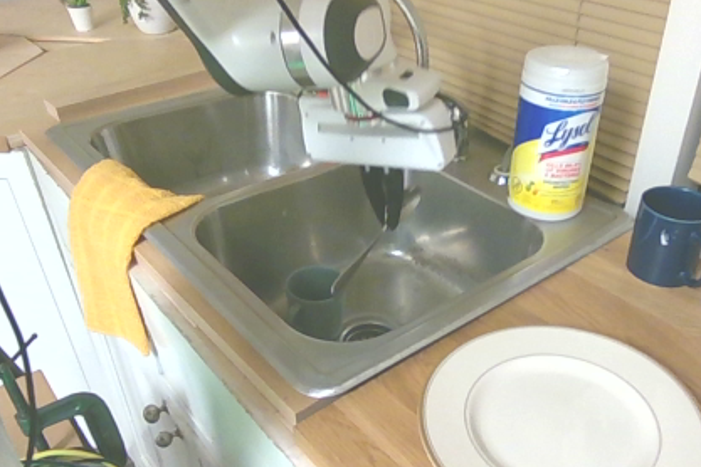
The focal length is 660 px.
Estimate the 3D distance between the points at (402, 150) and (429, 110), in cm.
6.1
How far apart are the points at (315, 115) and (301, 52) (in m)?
0.186
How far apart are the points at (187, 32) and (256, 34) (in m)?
0.066
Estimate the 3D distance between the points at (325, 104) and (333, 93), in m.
0.054
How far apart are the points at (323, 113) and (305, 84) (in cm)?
14.4
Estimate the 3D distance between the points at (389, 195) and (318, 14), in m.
0.271
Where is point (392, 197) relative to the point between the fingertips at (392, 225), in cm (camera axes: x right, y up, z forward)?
0.0, 3.2, -4.3
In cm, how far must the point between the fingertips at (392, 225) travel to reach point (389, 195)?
5.4
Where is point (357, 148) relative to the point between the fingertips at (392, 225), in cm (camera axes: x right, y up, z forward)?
-4.3, 8.8, -6.9
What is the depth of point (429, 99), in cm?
73.1
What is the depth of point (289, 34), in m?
0.622
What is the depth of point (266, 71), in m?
0.653
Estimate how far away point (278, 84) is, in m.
0.668
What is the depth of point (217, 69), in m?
0.668
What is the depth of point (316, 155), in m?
0.847
